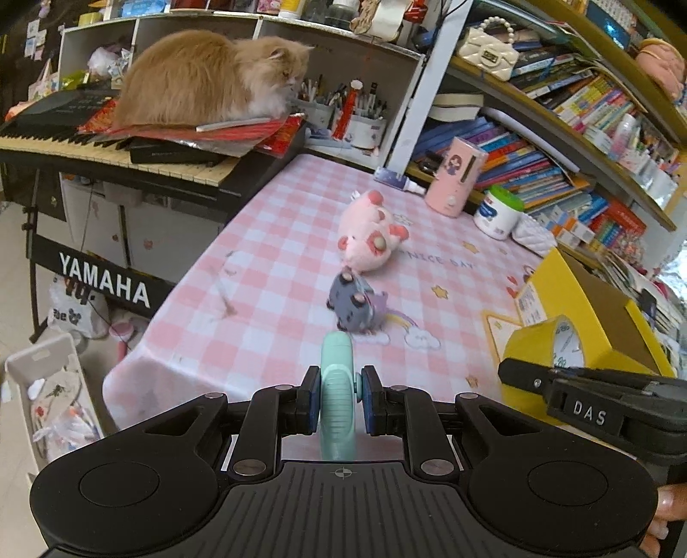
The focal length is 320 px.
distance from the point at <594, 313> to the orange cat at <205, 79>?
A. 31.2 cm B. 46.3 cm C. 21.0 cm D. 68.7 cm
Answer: D
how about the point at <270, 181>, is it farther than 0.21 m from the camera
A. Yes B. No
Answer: A
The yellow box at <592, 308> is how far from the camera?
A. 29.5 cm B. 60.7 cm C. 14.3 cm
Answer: A
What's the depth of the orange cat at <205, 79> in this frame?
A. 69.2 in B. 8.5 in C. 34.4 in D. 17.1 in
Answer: D
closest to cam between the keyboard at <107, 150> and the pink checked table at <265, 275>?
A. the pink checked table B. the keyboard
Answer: A
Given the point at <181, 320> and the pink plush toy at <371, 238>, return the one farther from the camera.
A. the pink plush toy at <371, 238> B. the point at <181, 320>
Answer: A
